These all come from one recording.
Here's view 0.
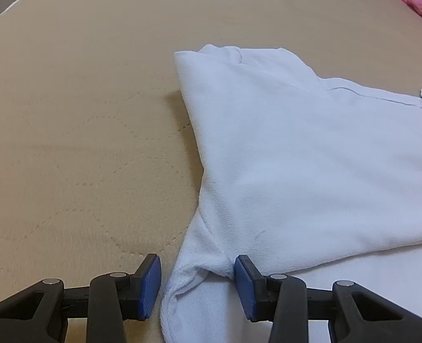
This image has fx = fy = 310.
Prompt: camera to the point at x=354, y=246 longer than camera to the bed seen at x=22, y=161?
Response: No.

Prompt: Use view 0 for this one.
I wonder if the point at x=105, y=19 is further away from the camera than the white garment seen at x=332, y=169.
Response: Yes.

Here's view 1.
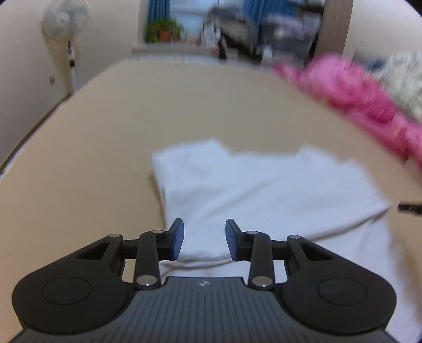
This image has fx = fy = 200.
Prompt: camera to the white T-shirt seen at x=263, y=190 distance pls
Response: 30.9 centimetres.

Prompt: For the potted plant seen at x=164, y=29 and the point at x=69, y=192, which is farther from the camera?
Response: It would be the potted plant seen at x=164, y=29.

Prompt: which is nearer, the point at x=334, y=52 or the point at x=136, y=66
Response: the point at x=136, y=66

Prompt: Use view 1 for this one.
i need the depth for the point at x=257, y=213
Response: Roughly 27.5 centimetres.

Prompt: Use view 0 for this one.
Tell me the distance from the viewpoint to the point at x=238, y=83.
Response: 25.9 centimetres.

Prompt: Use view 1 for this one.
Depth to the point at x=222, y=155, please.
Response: Depth: 37.8 centimetres.

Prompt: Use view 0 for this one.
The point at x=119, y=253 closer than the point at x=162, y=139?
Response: Yes.

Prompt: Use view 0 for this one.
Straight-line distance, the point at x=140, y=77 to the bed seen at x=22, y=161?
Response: approx 15.0 centimetres

